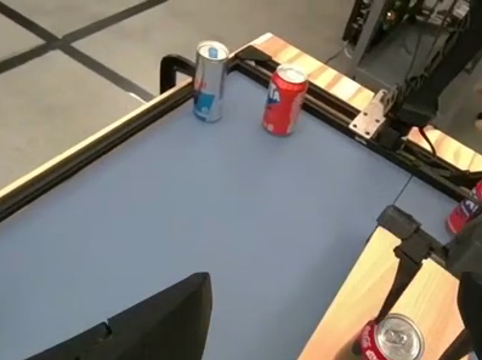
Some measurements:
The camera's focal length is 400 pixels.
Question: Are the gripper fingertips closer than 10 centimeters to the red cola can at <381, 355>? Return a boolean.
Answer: false

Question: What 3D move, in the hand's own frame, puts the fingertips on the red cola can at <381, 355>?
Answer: right: 6.9 centimeters, down: 20.0 centimeters, forward: 22.1 centimeters

